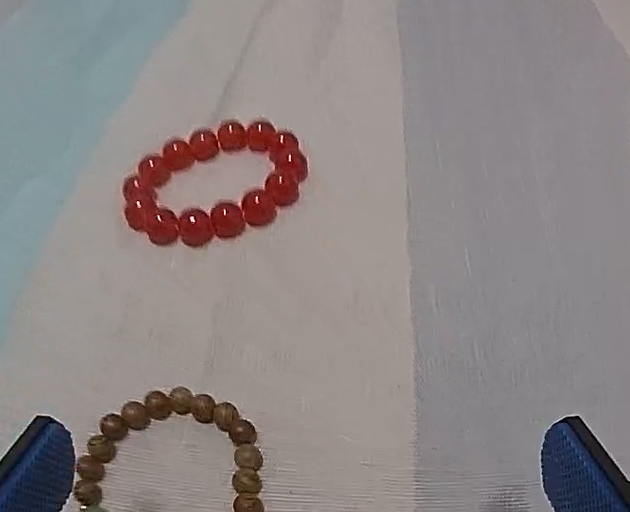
Along the camera's viewing axis, the point at (369,352) is 19 cm out.
The real-world distance between the point at (434,65) and the point at (247,451) is approximately 23 cm.
The estimated depth of the point at (224,496) from the camera is 16 cm.
From the viewpoint of this photo, the point at (19,184) is 26 cm away.
The difference in camera distance, the point at (195,101) minus the point at (247,451), is 12 cm.
The direct distance between the point at (195,101) and the point at (185,366) works out to 15 cm.
Looking through the camera, the point at (434,65) is about 30 cm away.
From where the picture was taken, the point at (185,366) is about 19 cm away.
